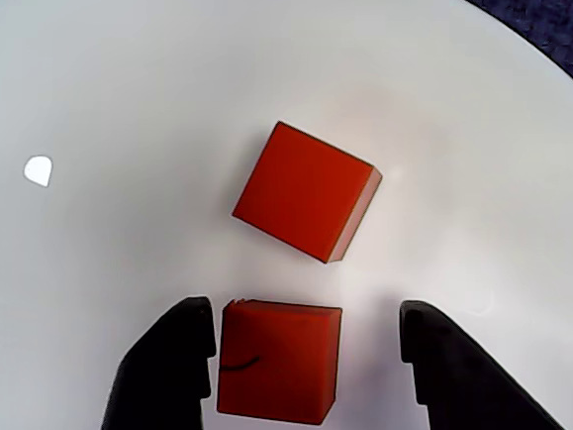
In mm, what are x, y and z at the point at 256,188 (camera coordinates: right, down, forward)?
(-6, -5, 103)

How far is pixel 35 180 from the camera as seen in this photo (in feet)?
0.42

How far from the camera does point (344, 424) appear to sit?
0.362 ft

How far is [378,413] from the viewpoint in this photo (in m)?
0.11

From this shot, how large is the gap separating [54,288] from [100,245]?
0.066ft

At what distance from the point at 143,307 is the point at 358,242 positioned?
5.3 centimetres

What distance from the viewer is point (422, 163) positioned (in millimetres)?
111

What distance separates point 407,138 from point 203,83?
0.05 m

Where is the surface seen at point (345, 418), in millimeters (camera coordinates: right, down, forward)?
(12, 44, 110)

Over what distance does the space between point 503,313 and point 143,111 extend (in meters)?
0.09

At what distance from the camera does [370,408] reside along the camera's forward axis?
0.11 m

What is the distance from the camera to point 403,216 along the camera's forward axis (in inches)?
4.42

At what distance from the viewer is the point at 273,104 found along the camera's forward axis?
0.378 feet

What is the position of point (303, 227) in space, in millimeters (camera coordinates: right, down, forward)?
(3, 2, 101)

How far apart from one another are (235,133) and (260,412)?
59 mm

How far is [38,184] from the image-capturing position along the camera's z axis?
0.416ft

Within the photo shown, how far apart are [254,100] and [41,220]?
0.07 m

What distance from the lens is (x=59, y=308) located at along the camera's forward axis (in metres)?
0.13
